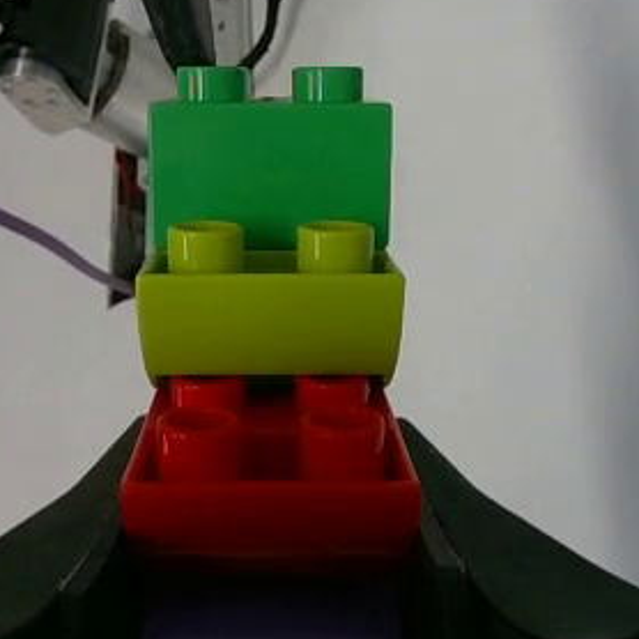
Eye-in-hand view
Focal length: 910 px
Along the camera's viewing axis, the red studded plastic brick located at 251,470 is 10.4 centimetres out.
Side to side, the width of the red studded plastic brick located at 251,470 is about 3.2 centimetres.
